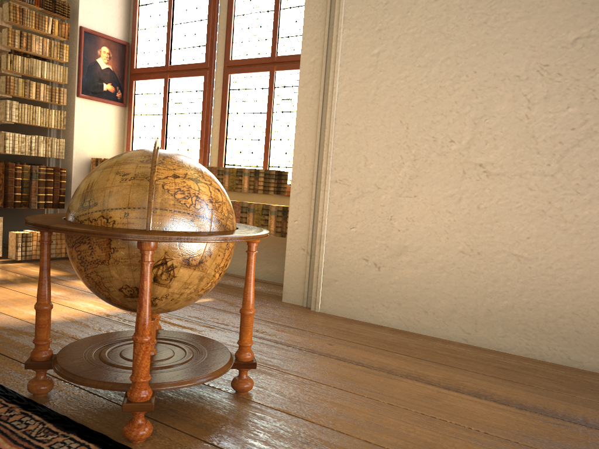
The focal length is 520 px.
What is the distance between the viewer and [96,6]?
25.0ft

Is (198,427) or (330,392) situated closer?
(198,427)

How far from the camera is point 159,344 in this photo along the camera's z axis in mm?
3139

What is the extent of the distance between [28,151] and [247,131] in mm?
2986

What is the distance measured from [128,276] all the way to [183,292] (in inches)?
11.4

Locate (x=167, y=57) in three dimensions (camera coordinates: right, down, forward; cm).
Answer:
(-194, -261, 763)

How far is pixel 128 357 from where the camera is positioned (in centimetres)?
284

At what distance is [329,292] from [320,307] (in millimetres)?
190

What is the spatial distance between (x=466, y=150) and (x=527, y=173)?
1.77 feet

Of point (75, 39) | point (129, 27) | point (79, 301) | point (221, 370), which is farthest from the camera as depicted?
point (129, 27)

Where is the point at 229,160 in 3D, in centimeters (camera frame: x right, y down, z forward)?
(-97, -103, 717)

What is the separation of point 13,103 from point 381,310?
5447 millimetres

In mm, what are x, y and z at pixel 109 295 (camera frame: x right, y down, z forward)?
(-955, 305, 2602)

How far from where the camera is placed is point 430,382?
3515 mm

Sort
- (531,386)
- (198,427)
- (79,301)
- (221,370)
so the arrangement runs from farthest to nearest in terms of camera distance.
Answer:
(79,301)
(531,386)
(221,370)
(198,427)

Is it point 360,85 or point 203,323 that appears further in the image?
point 360,85

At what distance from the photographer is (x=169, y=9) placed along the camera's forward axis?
298 inches

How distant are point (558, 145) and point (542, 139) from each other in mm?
131

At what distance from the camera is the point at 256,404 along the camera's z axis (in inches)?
116

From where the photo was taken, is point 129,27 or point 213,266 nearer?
point 213,266

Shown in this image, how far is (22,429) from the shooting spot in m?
2.39

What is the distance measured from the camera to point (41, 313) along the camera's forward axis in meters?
2.77

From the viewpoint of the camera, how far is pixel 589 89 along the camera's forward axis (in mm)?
3985
